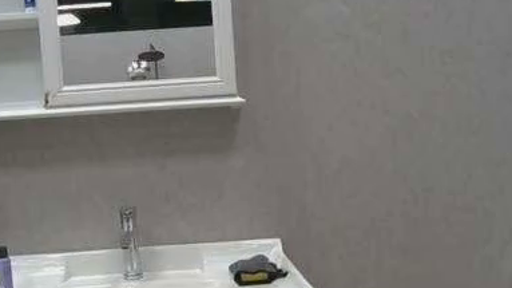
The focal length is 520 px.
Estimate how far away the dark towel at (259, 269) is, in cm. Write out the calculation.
True span ~ 11.1 cm
Opposite edges: (232, 278), (277, 264)
Apparent span = sqrt((277 - 232)**2 + (278 - 264)**2) = 47 px
Depth = focal length * true span / apparent span = 520 * 11.1 / 47 = 122.8 cm
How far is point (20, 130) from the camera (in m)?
1.37
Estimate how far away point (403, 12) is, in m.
1.34
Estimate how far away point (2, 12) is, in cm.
133.0
